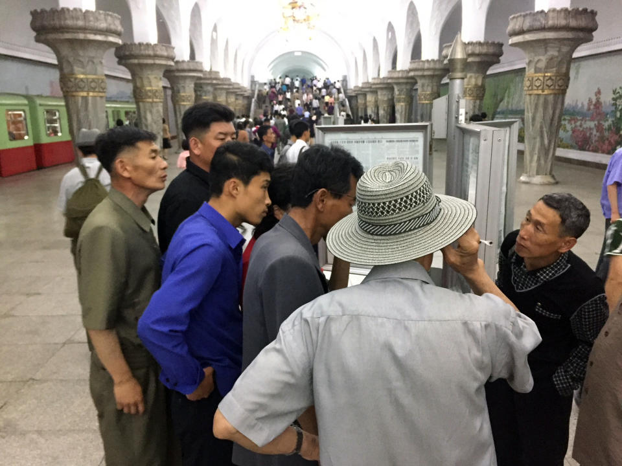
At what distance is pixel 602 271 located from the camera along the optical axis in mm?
3113

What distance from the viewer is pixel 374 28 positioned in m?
28.1

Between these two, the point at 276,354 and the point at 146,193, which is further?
the point at 146,193

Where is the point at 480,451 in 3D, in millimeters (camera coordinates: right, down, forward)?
(390, 503, 1127)

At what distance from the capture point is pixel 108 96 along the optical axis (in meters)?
21.5

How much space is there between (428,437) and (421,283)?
1.11ft

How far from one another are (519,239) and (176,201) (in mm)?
1540

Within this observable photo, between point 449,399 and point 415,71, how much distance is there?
1783 centimetres

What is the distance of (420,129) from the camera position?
2.63 m

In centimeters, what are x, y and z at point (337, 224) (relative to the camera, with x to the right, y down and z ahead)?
(7, -2, 131)

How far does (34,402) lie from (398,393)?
288 cm

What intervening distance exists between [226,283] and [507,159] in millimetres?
1260

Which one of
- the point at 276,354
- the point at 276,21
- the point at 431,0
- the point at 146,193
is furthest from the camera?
the point at 276,21

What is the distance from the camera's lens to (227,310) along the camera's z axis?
170cm

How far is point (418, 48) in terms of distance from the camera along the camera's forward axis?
30.3 meters

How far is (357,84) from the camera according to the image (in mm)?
39688

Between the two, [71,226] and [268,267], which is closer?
[268,267]

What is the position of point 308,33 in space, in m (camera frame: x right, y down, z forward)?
(-0.23, -15.78, 38.69)

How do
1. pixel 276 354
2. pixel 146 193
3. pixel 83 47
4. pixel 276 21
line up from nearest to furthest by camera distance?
pixel 276 354 → pixel 146 193 → pixel 83 47 → pixel 276 21

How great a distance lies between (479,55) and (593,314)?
12.4m

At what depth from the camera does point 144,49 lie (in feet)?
40.9

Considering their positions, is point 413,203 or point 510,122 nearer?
point 413,203

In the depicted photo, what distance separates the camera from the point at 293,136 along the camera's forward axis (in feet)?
22.7
